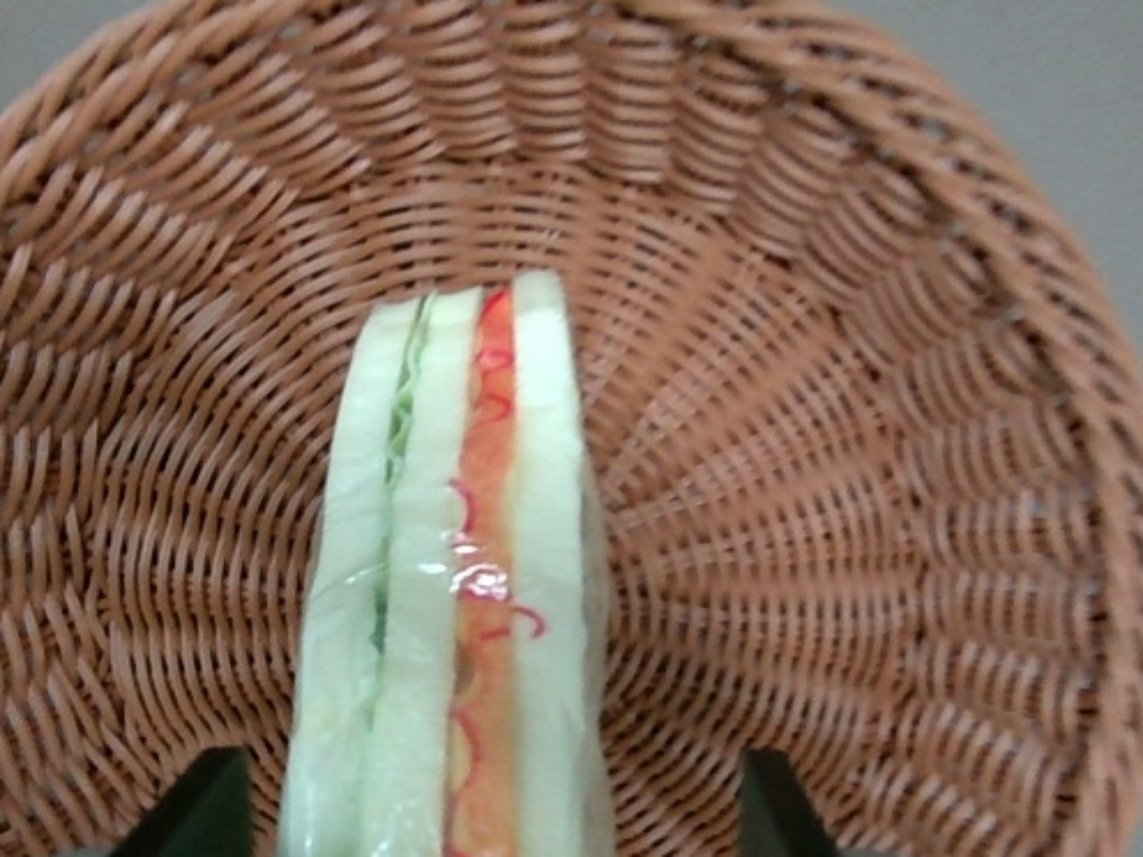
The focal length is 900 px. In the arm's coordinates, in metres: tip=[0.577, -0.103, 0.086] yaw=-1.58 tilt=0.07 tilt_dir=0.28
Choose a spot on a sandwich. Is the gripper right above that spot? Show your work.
Sandwich: at (448, 678)
Going straight down, the gripper lands at: (502, 768)
Offset right in the image ~ -0.007 m
Offset up in the image ~ 0.023 m
Image right, in the arm's axes = (cos(yaw), sin(yaw)) = (cos(-1.58), sin(-1.58)) = (-0.009, -1.000)
Image up, in the arm's axes = (-sin(yaw), cos(yaw)) = (1.000, -0.009)
Move = offset right * image right + offset up * image up = -0.007 * (-0.009, -1.000) + 0.023 * (1.000, -0.009) = (0.023, 0.007) m
Target = tip + move = (0.577, -0.103) + (0.023, 0.007) = (0.600, -0.096) m
Distance to move = sqrt(0.023**2 + 0.007**2) = 0.024 m
Lined up (within 0.02 m)? 0.024 >= 0.02, so no
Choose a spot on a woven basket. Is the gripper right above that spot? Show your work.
Woven basket: at (865, 494)
Going straight down, the gripper lands at: (502, 768)
Offset right in the image ~ 0.087 m
Offset up in the image ~ 0.042 m
Image right, in the arm's axes = (cos(yaw), sin(yaw)) = (cos(-1.58), sin(-1.58)) = (-0.009, -1.000)
Image up, in the arm's axes = (-sin(yaw), cos(yaw)) = (1.000, -0.009)
Move = offset right * image right + offset up * image up = 0.087 * (-0.009, -1.000) + 0.042 * (1.000, -0.009) = (0.041, -0.087) m
Target = tip + move = (0.577, -0.103) + (0.041, -0.087) = (0.618, -0.190) m
Distance to move = sqrt(0.041**2 + (-0.087)**2) = 0.096 m
Lined up (within 0.02 m)? 0.096 >= 0.02, so no
